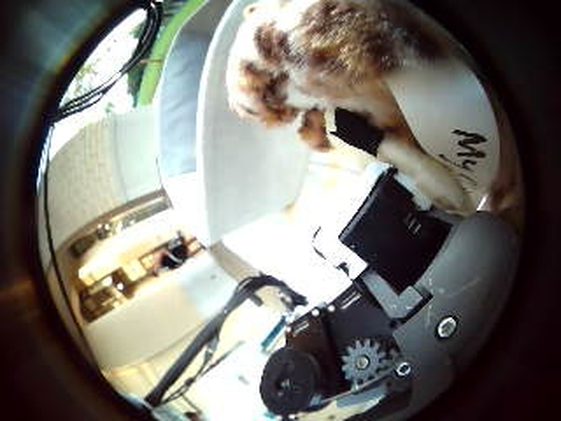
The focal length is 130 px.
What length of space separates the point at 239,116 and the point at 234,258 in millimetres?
2860

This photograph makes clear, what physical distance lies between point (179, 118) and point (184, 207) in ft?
0.599

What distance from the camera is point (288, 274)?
0.320 metres

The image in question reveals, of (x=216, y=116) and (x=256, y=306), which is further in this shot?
(x=256, y=306)

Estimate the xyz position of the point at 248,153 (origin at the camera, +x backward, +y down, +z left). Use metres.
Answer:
(-0.102, -0.043, 0.025)

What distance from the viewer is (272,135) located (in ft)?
0.370

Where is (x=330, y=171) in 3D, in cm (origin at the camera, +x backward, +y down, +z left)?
(-17.9, -5.1, -7.4)

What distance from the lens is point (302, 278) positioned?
11.55 inches

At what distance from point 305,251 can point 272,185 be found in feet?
0.554

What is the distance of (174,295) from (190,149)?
174.62 inches

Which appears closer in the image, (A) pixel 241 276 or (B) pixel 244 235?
(B) pixel 244 235

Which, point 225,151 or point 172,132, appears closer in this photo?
point 225,151

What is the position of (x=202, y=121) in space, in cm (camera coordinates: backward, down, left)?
(-6.1, -4.9, 4.3)

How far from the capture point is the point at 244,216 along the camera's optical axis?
0.137m

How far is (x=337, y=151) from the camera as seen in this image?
164 mm

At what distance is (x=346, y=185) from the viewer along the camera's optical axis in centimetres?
17.2

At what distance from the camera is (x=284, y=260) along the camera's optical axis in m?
0.307

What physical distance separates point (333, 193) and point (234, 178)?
14.4cm

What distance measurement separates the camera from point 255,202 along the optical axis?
14.0 centimetres

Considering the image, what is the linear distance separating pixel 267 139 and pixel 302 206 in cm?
14.0

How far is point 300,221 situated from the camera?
0.789 ft

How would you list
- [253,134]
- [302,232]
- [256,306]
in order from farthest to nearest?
1. [256,306]
2. [302,232]
3. [253,134]

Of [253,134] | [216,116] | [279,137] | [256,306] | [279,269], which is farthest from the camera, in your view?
[256,306]
